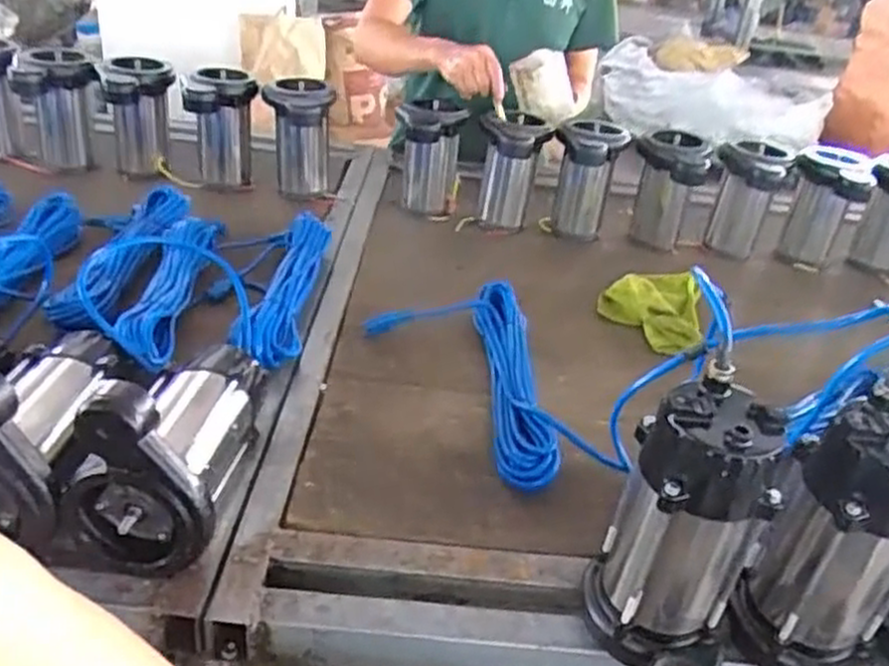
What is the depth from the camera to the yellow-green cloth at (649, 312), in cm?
114.4
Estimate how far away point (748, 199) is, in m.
1.28
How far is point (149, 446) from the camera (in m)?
0.65
